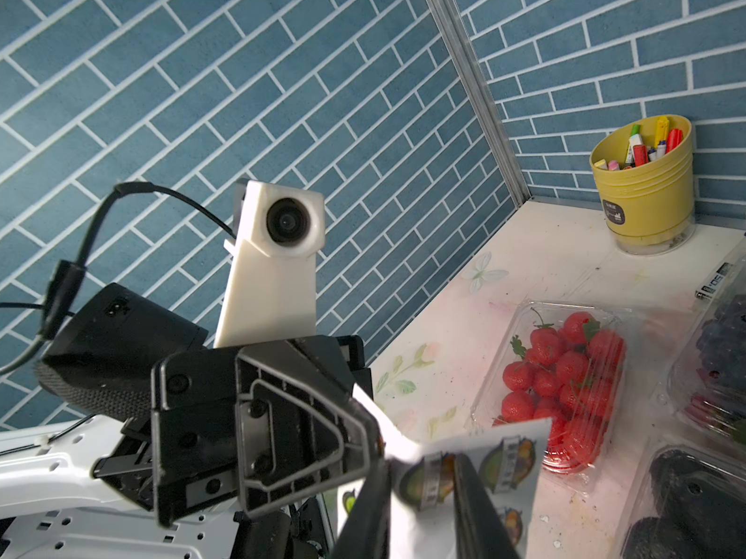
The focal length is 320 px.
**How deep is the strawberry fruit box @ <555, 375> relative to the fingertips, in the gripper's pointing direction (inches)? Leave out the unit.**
9.8

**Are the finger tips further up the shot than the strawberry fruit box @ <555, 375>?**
no

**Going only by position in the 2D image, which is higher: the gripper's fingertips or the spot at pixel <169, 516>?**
the gripper's fingertips

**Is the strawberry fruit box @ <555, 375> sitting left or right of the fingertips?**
right

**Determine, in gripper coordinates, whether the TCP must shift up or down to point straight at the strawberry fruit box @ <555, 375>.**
down

